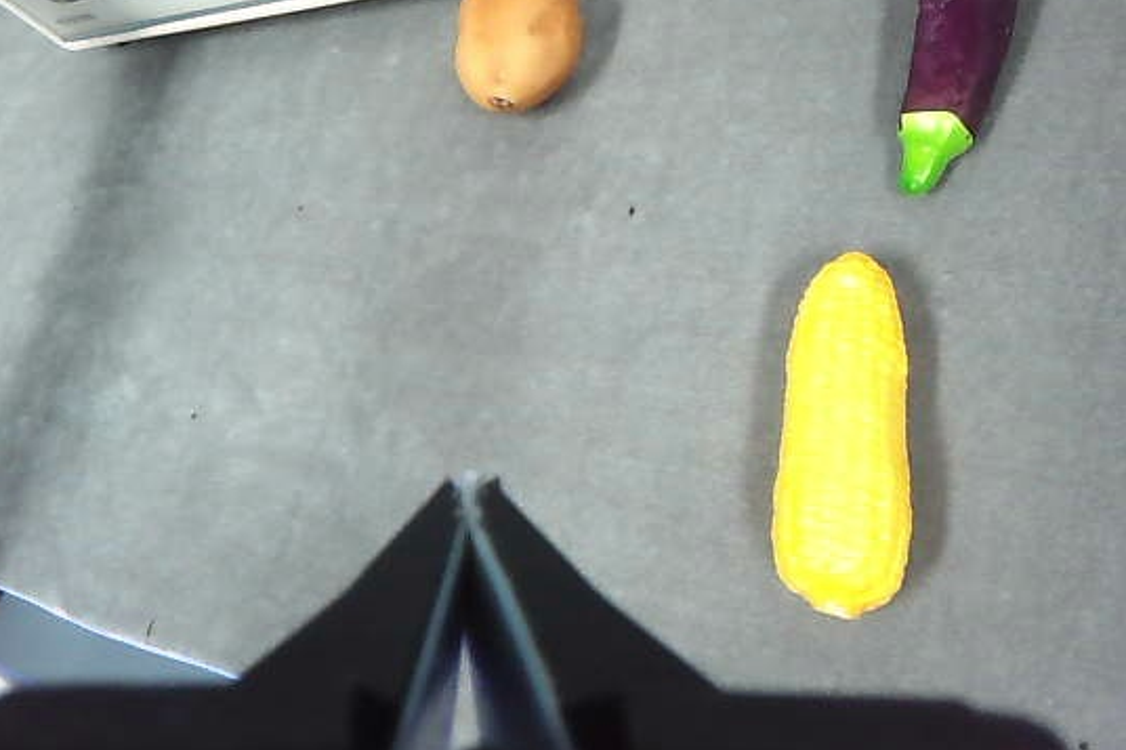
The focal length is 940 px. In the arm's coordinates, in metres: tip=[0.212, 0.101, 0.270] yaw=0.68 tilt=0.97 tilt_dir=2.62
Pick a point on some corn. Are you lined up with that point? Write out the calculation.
Corn: at (841, 494)
Where the gripper would land if lowered vertically: (813, 711)
Error right in the picture ≈ 0.027 m
Error up in the picture ≈ 0.062 m
Picture right, in the arm's axes = (cos(yaw), sin(yaw)) = (cos(0.68), sin(0.68)) = (0.778, 0.629)
Picture up, in the arm's axes = (-sin(yaw), cos(yaw)) = (-0.629, 0.778)
Move = error right × picture right + error up × picture up = 0.027 × (0.778, 0.629) + 0.062 × (-0.629, 0.778) = (-0.018, 0.065) m
Goal = tip + move = (0.212, 0.101) + (-0.018, 0.065) = (0.194, 0.166) m
Distance to move = √((-0.018)² + 0.065²) = 0.067 m
Lined up (within 0.02 m)? 0.067 ≥ 0.02, so no
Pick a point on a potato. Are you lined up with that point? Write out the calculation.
Potato: at (517, 43)
Where the gripper would land if lowered vertically: (813, 711)
Error right in the picture ≈ -0.077 m
Error up in the picture ≈ 0.295 m
Picture right, in the arm's axes = (cos(yaw), sin(yaw)) = (cos(0.68), sin(0.68)) = (0.778, 0.629)
Picture up, in the arm's axes = (-sin(yaw), cos(yaw)) = (-0.629, 0.778)
Move = error right × picture right + error up × picture up = -0.077 × (0.778, 0.629) + 0.295 × (-0.629, 0.778) = (-0.245, 0.181) m
Goal = tip + move = (0.212, 0.101) + (-0.245, 0.181) = (-0.033, 0.282) m
Distance to move = √((-0.245)² + 0.181²) = 0.305 m
Lined up (within 0.02 m)? 0.305 ≥ 0.02, so no
